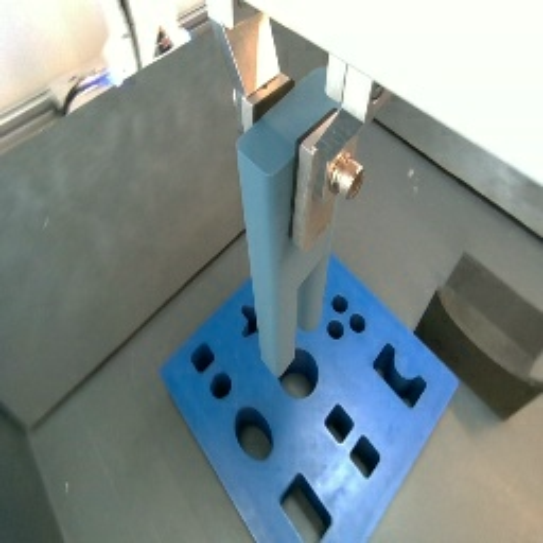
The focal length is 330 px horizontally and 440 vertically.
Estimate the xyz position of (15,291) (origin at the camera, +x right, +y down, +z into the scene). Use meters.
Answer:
(-0.280, 0.015, 0.370)

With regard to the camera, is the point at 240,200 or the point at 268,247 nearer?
the point at 268,247

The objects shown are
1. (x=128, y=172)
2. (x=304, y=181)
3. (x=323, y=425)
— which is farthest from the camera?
(x=128, y=172)

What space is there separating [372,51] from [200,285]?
0.416 meters

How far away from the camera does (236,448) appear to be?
326 mm

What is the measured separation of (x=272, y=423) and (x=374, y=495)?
0.348 ft

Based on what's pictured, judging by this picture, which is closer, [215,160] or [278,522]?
[278,522]

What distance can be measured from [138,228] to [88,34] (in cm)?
51.3

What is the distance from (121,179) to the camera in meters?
0.417

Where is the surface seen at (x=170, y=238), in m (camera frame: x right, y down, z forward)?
(-0.128, -0.036, 0.451)

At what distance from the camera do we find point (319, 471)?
31.4 cm

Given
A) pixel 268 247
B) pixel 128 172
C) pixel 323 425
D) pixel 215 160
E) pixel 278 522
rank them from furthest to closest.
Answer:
pixel 215 160 → pixel 128 172 → pixel 323 425 → pixel 278 522 → pixel 268 247

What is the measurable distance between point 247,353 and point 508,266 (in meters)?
0.387

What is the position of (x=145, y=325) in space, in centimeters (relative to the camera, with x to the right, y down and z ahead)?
(-16.2, 5.2, 44.7)

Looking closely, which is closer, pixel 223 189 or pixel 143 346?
pixel 143 346

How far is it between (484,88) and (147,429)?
0.404m

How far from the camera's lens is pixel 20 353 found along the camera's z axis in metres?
0.375

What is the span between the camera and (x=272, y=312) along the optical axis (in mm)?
181

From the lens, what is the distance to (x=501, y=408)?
14.60 inches

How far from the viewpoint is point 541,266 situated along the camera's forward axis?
0.468m

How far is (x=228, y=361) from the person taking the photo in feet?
1.204

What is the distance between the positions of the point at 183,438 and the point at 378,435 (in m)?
0.214

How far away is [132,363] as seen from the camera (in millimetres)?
423
